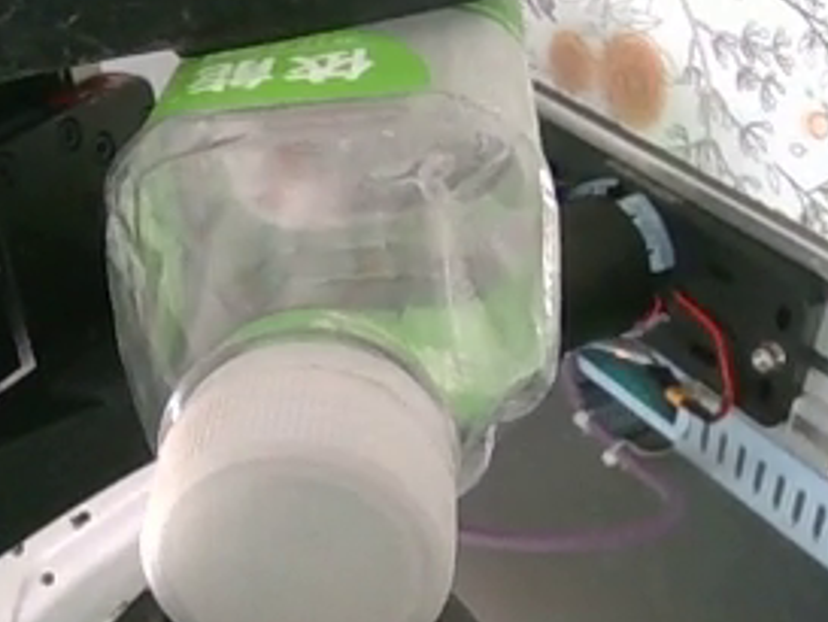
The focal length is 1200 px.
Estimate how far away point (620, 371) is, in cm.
57.9
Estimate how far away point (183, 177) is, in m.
0.15
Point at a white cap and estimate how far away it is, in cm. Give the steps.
Location: (298, 541)
Edge pixels: (150, 509), (456, 509)
Size in pixels = 456 − 150 = 306 px
True size ≈ 3.1 cm
Distance = focal length × true size / size in pixels = 1200 × 3.1 / 306 = 12.2 cm
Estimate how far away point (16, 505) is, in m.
0.20
